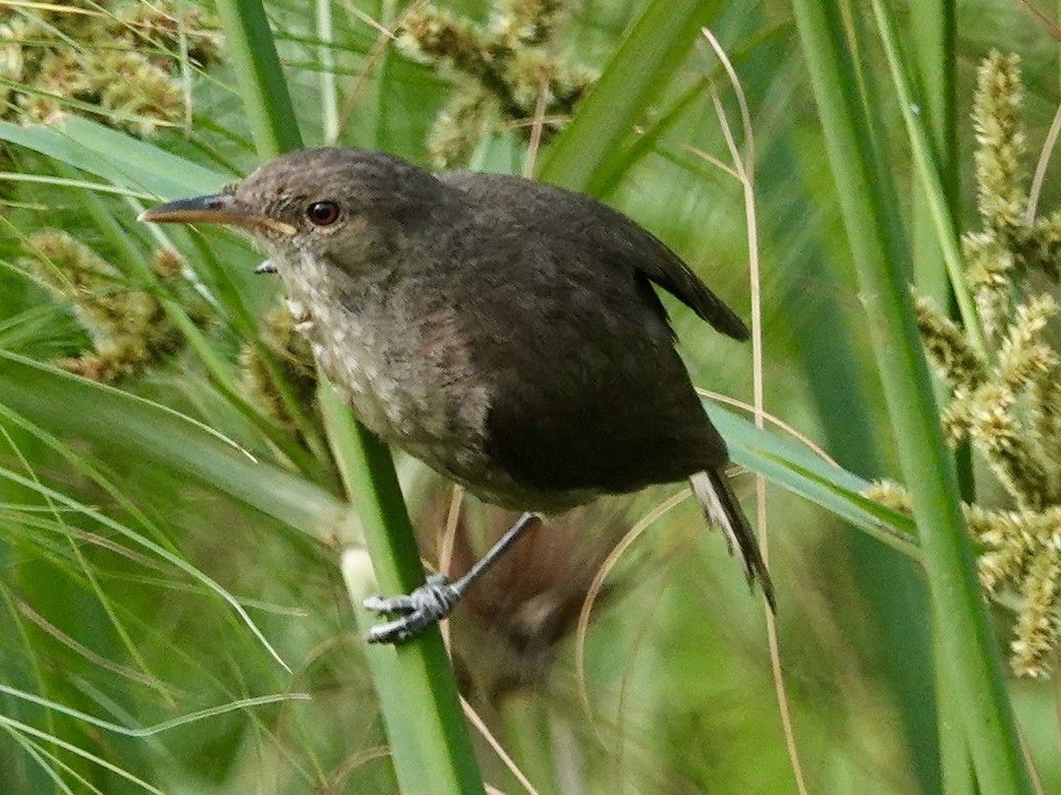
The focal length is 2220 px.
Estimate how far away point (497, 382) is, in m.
0.349
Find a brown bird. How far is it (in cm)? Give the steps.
Location: (487, 339)
Endpoints: (247, 177), (770, 582)
Span in the image = sqrt((770 - 247)^2 + (582 - 177)^2) = 661 px
Real span ≈ 10.5 cm
Distance = focal length * real span / span in the image = 2220 * 10.5 / 661 = 35.3 cm
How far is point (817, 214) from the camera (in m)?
0.428
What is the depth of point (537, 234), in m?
0.354
